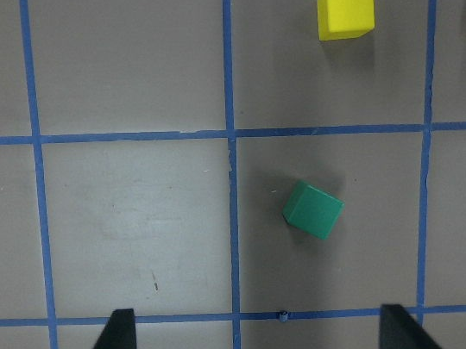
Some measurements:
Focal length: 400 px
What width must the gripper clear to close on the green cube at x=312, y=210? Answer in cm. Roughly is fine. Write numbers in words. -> six centimetres
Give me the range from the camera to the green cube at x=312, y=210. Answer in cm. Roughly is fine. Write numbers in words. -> forty-five centimetres
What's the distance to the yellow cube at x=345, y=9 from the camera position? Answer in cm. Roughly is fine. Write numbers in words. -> forty-three centimetres
